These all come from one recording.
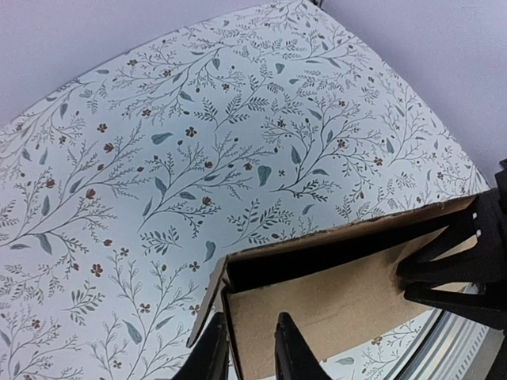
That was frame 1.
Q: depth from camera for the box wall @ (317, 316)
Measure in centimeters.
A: About 15 cm
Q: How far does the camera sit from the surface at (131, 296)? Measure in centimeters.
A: About 29 cm
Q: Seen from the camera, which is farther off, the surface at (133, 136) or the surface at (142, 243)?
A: The surface at (133, 136)
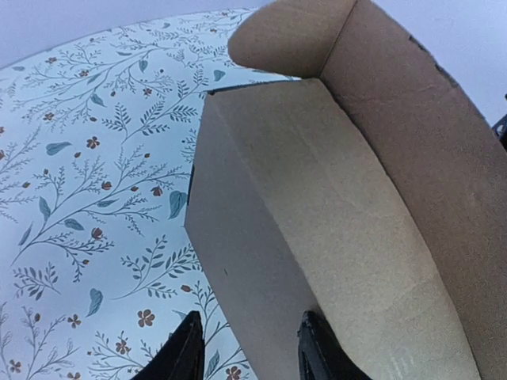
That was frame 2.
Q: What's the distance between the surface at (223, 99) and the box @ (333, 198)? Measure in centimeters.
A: About 6 cm
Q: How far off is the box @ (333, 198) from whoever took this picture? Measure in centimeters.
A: About 11 cm
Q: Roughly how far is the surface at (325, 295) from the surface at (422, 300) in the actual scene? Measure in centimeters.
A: About 5 cm
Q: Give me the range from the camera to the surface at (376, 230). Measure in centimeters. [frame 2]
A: About 10 cm
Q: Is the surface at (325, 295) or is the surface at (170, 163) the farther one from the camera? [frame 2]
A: The surface at (170, 163)
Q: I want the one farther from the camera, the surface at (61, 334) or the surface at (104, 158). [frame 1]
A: The surface at (104, 158)
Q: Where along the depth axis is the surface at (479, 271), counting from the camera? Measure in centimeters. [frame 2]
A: About 8 cm
